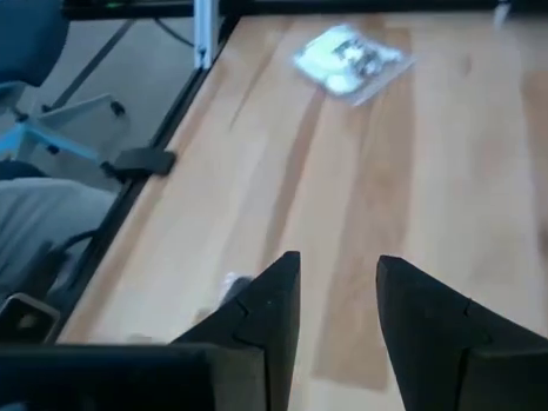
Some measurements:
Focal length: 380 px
1. how should u move the fingers to reach the white crinkly packet at pixel [348, 59] (side, height, depth)
a: left 3 cm, up 5 cm, forward 30 cm
b: right 3 cm, down 5 cm, forward 30 cm
c: left 3 cm, down 5 cm, forward 30 cm
d: right 3 cm, up 5 cm, forward 30 cm
d
